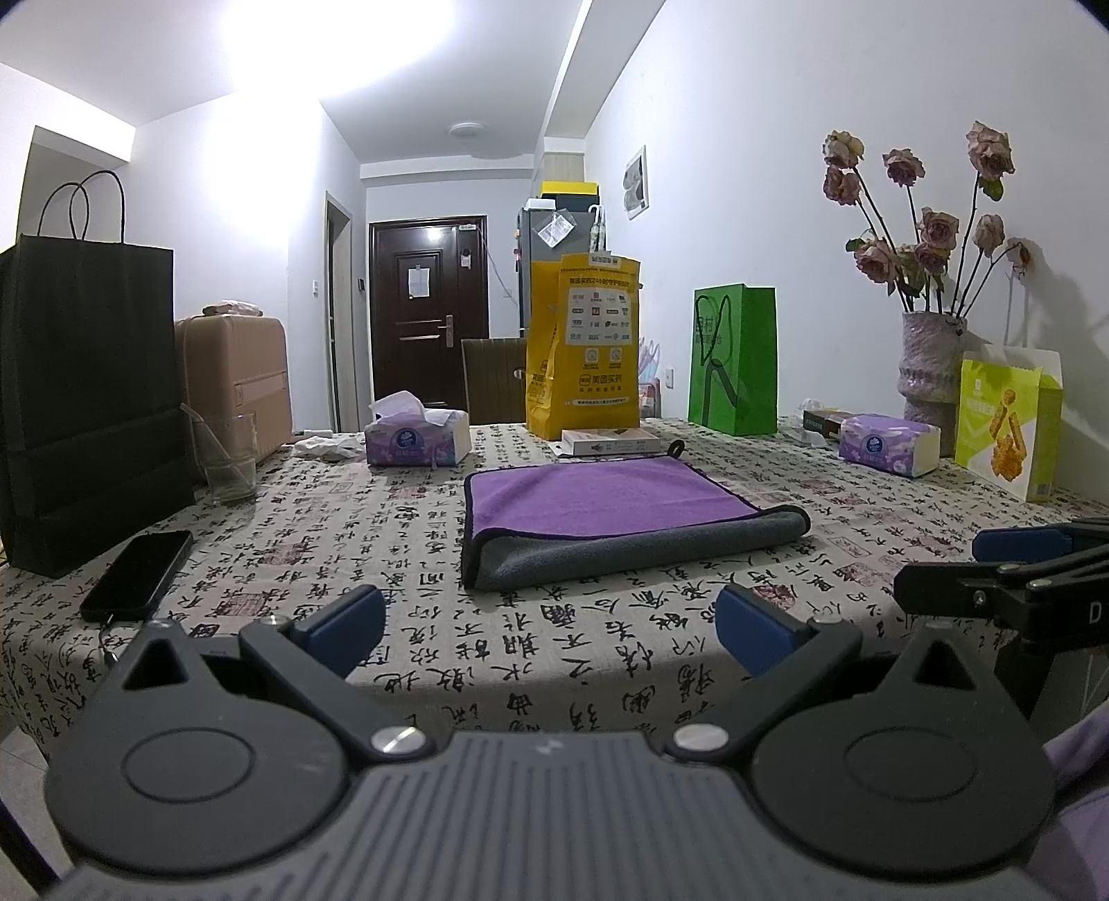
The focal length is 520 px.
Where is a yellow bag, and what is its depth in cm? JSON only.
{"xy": [583, 333], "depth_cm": 82.1}
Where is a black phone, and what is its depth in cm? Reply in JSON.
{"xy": [129, 592], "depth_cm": 30.0}
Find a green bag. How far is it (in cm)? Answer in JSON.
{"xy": [733, 370], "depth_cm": 87.9}
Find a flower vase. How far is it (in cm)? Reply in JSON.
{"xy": [929, 339], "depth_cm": 66.6}
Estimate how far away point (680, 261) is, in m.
2.095
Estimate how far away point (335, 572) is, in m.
0.386
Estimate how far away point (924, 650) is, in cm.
6.8
